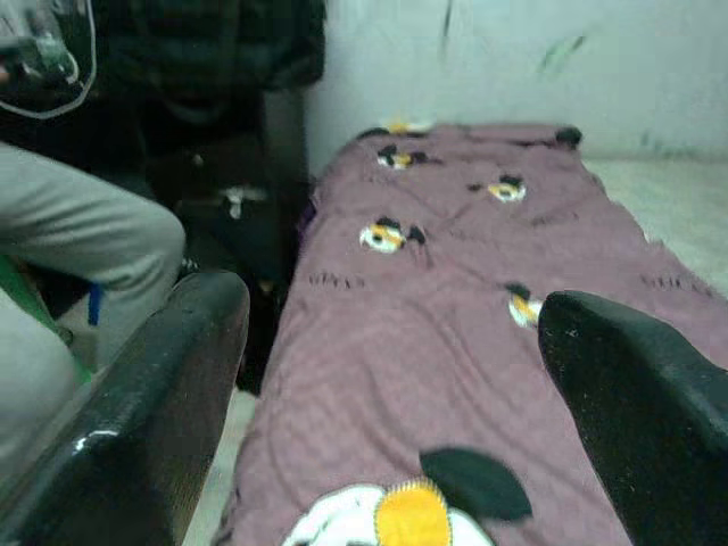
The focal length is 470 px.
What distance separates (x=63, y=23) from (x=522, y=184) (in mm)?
1119

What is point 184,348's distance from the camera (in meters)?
0.07

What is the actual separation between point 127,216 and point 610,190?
1.08 m

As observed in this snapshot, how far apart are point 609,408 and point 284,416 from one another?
48.3 centimetres

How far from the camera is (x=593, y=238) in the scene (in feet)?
2.80

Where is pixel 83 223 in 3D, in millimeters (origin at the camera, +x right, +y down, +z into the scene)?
(-481, -80, 792)

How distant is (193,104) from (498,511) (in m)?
0.95

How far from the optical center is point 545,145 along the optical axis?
1243mm

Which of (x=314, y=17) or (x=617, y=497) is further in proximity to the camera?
(x=314, y=17)

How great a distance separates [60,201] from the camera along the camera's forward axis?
77.0 cm

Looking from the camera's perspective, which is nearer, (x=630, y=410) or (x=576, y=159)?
(x=630, y=410)

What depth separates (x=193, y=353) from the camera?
0.07m

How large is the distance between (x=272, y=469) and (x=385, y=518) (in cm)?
12.5

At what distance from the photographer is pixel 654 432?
0.07m

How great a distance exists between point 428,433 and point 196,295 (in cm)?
45.0

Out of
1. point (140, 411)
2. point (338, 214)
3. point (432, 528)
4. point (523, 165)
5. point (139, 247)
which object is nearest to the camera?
point (140, 411)

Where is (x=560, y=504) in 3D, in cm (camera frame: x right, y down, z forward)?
(17.4, 21.0, 41.4)

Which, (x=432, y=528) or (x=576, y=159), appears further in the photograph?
(x=576, y=159)

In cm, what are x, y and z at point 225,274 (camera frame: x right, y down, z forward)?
(-2.9, 0.1, 9.6)

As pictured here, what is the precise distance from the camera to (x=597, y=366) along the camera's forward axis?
8.0 cm

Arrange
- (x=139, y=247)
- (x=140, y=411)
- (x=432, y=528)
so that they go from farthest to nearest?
(x=139, y=247) > (x=432, y=528) > (x=140, y=411)

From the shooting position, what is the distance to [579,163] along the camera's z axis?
3.883 ft

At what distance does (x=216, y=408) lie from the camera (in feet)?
0.27
